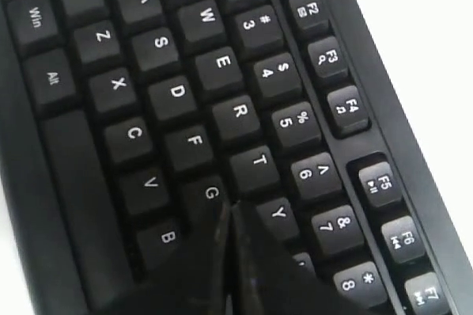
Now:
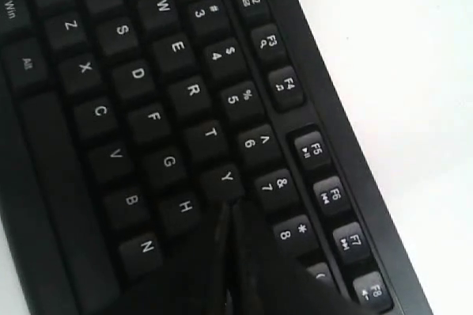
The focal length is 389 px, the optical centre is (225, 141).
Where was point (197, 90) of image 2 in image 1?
[244, 111]
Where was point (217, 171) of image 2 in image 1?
[267, 205]
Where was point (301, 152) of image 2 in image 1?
[367, 186]
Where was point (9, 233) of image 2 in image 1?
[26, 273]
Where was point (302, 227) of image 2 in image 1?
[369, 276]
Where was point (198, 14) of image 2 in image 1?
[246, 26]
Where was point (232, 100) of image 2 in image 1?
[284, 124]
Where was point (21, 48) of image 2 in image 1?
[46, 61]
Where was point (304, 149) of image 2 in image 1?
[371, 183]
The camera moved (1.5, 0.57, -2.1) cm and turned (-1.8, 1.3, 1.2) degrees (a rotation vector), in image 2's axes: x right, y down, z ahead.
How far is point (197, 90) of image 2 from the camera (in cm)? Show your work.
In image 1: (244, 111)
Lens distortion: small
Corrected for the turn = (244, 111) rotated by (1.8, -1.3, -1.2) degrees = (234, 98)
Shift in x = 234 − 197 = 37 px
Pixels from centre = 234 − 225 = 9 px
Depth = (focal length × move right − pixels from centre × move ahead) / shift = (389 × 1.5 − 9 × (-2.1)) / 37 = (583.5 − (-18.9)) / 37 = 602.4 / 37 = 16.3 cm
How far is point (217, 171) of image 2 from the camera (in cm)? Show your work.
In image 1: (267, 205)
Lens distortion: small
Corrected for the turn = (267, 205) rotated by (1.8, -1.3, -1.2) degrees = (259, 192)
Shift in x = 259 − 217 = 42 px
Pixels from centre = 259 − 225 = 34 px
Depth = (focal length × move right − pixels from centre × move ahead) / shift = (389 × 1.5 − 34 × (-2.1)) / 42 = (583.5 − (-71.4)) / 42 = 654.9 / 42 = 15.6 cm
